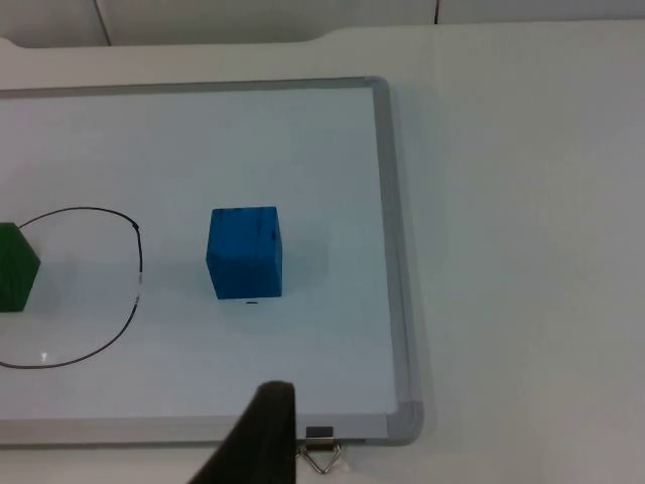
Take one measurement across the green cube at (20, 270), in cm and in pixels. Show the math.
Physical size ≈ 5.9 cm
Edges: (20, 231), (20, 311)
Size in the image = 311 - 231 = 80 px
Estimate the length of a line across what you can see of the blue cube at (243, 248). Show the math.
Physical size ≈ 6.7 cm
Edges: (242, 207), (245, 297)
Size in the image = √((245 - 242)² + (297 - 207)²) = 90 px
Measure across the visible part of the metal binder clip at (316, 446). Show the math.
Physical size ≈ 2.3 cm
Edges: (304, 442), (339, 456)
Size in the image = √((339 - 304)² + (456 - 442)²) = 38 px
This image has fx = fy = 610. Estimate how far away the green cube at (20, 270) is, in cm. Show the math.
Distance = focal length × physical size / size in the image = 610 × 5.9 / 80 = 45.0 cm
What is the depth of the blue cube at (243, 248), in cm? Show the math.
Distance = focal length × physical size / size in the image = 610 × 6.7 / 90 = 45.4 cm
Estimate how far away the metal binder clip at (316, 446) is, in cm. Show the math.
Distance = focal length × physical size / size in the image = 610 × 2.3 / 38 = 36.9 cm
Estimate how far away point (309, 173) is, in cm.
54.8
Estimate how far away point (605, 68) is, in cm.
62.8
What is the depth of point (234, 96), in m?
0.626
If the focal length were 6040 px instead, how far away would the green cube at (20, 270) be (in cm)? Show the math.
Distance = focal length × physical size / size in the image = 6040 × 5.9 / 80 = 445.4 cm
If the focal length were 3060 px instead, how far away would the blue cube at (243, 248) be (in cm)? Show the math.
Distance = focal length × physical size / size in the image = 3060 × 6.7 / 90 = 227.8 cm
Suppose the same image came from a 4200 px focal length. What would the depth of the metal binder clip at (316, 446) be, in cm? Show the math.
Distance = focal length × physical size / size in the image = 4200 × 2.3 / 38 = 254.2 cm
